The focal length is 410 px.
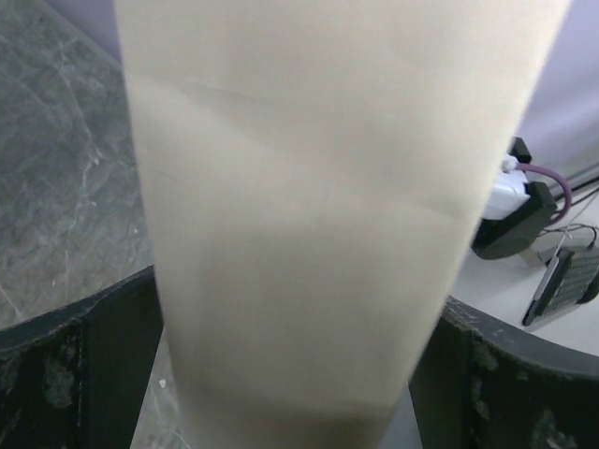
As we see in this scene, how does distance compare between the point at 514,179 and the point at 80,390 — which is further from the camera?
the point at 514,179

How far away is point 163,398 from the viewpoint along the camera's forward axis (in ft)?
1.652

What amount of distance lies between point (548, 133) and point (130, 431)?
80.9cm

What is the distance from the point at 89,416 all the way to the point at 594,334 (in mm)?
1609

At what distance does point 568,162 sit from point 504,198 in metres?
0.424

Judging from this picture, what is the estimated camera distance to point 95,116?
2.098ft

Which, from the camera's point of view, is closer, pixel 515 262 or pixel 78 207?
pixel 78 207

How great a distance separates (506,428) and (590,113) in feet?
2.635

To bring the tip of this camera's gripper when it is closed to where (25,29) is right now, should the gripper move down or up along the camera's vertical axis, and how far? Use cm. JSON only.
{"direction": "up", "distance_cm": 32.7}

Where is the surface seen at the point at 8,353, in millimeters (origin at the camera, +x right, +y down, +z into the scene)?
(-52, 23, 71)

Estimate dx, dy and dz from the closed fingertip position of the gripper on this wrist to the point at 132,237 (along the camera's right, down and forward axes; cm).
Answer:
(-23.4, 0.0, 43.2)

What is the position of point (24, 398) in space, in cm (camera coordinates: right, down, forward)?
(-4.9, 3.1, 7.1)

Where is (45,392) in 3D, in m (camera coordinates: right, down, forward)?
(-0.049, 0.032, 0.076)

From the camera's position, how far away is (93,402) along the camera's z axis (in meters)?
0.094

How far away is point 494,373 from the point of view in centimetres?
7.3

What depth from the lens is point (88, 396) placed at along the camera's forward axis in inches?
3.62

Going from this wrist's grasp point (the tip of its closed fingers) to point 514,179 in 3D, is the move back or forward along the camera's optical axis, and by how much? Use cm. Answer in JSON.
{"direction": "forward", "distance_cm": 26.7}

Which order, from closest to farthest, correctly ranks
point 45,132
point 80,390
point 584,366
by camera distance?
1. point 584,366
2. point 80,390
3. point 45,132

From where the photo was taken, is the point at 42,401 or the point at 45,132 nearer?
the point at 42,401

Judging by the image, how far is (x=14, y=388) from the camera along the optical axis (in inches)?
2.67

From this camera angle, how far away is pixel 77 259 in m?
0.515

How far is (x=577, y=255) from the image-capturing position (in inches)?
26.36

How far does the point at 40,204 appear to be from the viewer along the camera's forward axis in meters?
0.517

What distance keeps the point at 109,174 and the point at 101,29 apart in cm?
31.3

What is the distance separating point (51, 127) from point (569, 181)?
2.741 feet

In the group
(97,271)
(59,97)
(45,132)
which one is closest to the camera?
(97,271)

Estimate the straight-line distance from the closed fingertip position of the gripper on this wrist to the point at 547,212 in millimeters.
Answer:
396
